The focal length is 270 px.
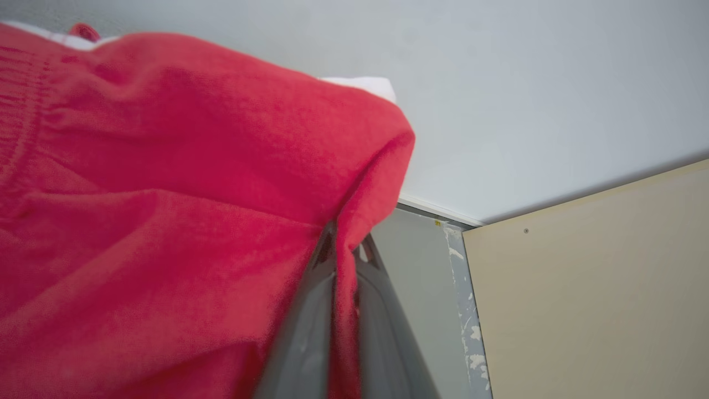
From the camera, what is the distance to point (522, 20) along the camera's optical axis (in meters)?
0.292

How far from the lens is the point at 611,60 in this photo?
1.051ft

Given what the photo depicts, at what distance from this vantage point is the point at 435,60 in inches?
13.14

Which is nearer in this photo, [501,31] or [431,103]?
[501,31]

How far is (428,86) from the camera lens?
0.368 metres

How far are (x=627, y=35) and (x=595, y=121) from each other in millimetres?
131

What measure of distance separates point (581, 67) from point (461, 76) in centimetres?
15.5

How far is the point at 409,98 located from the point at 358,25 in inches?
4.84

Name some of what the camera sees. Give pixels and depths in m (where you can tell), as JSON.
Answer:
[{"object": "pale wall", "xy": [525, 100], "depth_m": 0.387}, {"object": "red garment", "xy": [166, 194]}, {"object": "beige panel", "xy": [599, 293]}]

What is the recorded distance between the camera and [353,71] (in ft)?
1.136

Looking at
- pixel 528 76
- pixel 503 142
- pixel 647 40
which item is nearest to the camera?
pixel 647 40

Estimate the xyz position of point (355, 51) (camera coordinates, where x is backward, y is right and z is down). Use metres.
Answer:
(-0.323, 0.001, -0.203)

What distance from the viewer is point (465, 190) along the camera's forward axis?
585mm

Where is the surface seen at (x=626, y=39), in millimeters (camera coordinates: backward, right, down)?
(-289, 310, -207)

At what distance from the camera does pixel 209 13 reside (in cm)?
28.0

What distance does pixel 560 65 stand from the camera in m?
0.338

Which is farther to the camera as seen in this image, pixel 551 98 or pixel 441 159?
pixel 441 159

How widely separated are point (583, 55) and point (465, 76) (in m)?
0.144
